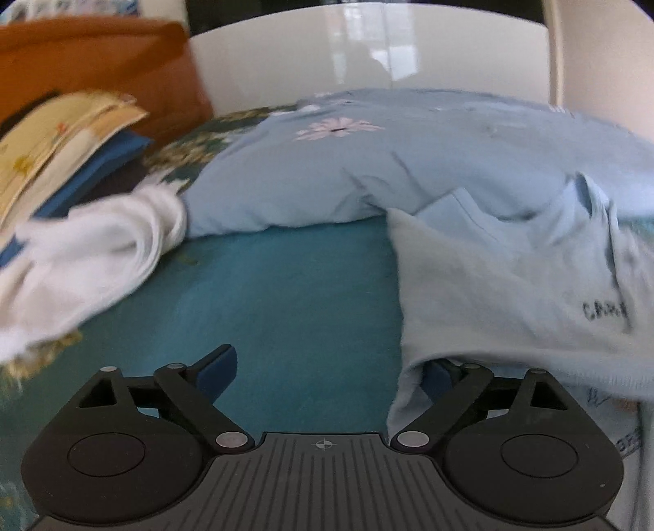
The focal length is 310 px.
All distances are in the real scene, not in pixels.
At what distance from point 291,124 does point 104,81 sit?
2.314ft

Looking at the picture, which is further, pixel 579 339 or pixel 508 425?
pixel 579 339

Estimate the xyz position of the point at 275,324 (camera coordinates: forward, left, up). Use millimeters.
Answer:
(201, 33, -30)

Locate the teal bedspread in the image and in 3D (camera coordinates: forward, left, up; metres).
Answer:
(278, 294), at (0.225, 0.034, -0.011)

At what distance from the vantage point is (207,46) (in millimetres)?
1250

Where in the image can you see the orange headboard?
[94,61]

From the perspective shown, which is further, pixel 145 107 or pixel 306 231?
pixel 145 107

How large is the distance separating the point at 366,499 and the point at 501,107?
84.6 cm

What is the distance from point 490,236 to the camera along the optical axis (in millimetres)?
236

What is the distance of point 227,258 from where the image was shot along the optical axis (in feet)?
0.909

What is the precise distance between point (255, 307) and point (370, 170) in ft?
0.541

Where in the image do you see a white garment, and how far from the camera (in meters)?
(90,262), 0.251 meters

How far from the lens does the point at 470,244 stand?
223 millimetres

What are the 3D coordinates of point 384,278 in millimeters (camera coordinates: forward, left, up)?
(226, -45, 1)

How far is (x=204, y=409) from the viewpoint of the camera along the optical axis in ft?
0.238

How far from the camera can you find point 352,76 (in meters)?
1.365

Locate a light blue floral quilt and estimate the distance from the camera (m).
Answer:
(368, 172), 0.274 m

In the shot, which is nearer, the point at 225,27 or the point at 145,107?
the point at 145,107

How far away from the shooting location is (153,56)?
2.645ft

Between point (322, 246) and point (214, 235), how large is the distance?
129 millimetres

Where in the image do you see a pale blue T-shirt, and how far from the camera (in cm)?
(511, 282), 17.3 cm

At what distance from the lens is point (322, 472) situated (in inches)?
2.05
